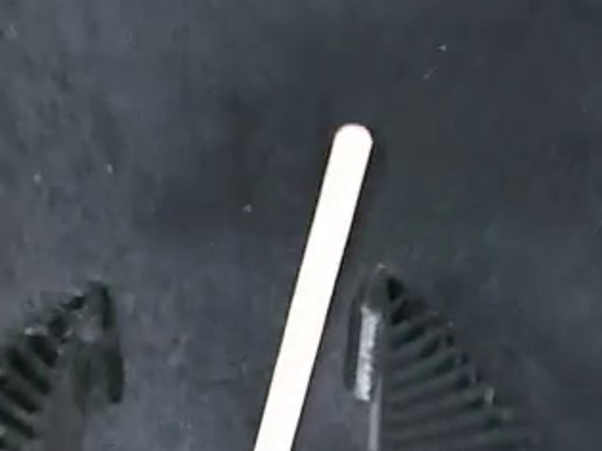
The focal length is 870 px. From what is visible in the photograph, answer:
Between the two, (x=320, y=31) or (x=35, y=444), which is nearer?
(x=35, y=444)

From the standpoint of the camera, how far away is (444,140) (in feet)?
0.485

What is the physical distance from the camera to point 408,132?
0.147 meters

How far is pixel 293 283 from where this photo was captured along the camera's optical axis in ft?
0.495

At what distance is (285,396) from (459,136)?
5.3 centimetres

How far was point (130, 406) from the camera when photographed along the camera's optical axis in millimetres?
152

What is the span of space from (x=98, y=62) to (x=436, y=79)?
55 mm

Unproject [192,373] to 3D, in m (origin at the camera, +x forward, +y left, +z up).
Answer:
(0.154, 0.019, -0.026)

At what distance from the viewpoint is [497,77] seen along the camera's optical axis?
145 mm

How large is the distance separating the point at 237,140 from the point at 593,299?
6.6 cm

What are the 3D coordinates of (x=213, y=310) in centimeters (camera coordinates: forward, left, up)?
(15.1, 1.5, -1.5)

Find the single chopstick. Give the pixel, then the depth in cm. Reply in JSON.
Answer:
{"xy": [299, 358], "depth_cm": 15.2}

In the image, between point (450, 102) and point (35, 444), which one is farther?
point (450, 102)

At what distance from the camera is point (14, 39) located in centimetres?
13.3

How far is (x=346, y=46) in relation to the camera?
5.53 inches

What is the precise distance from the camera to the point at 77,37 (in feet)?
0.442

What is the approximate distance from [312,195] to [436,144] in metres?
0.022

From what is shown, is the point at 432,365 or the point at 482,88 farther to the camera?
the point at 482,88
